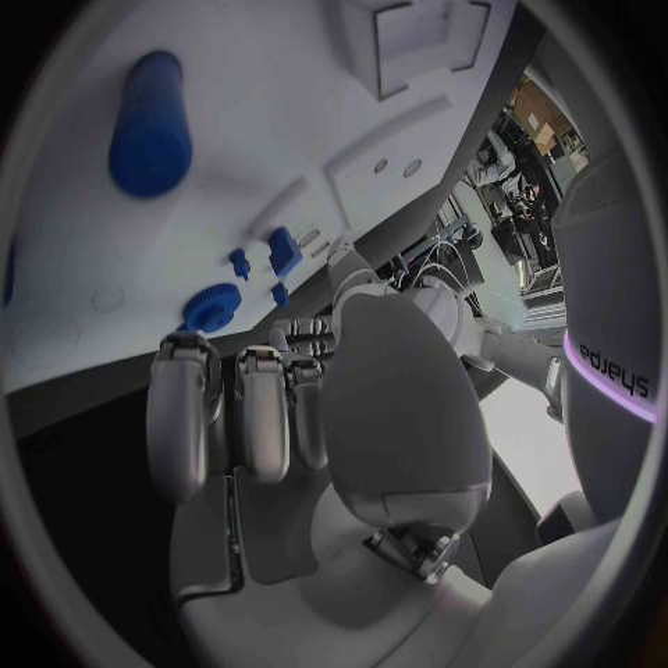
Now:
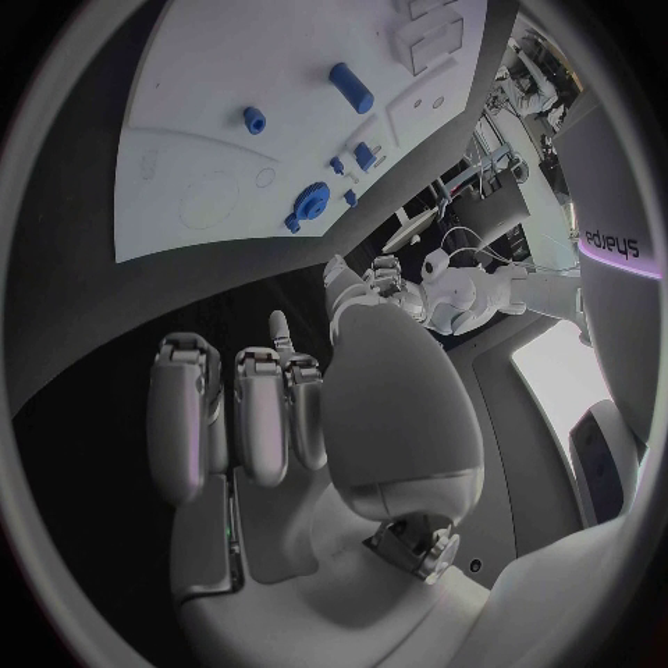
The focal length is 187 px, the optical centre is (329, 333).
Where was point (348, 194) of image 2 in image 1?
[277, 288]
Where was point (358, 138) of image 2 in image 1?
[273, 220]
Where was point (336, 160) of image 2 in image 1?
[239, 255]
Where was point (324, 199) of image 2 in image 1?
[230, 308]
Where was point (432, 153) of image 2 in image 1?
[393, 233]
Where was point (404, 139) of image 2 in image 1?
[357, 219]
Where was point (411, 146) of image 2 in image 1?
[367, 227]
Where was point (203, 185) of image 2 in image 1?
out of view
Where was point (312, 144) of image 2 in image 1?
[175, 238]
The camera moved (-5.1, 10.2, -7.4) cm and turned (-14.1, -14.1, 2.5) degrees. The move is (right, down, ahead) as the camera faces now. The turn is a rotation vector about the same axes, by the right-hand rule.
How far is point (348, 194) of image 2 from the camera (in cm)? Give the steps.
In image 1: (277, 288)
Lens distortion: too large to triangulate
Estimated depth: about 30.2 cm
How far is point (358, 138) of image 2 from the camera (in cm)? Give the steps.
In image 1: (273, 220)
Lens distortion: too large to triangulate
Estimated depth: about 17.9 cm
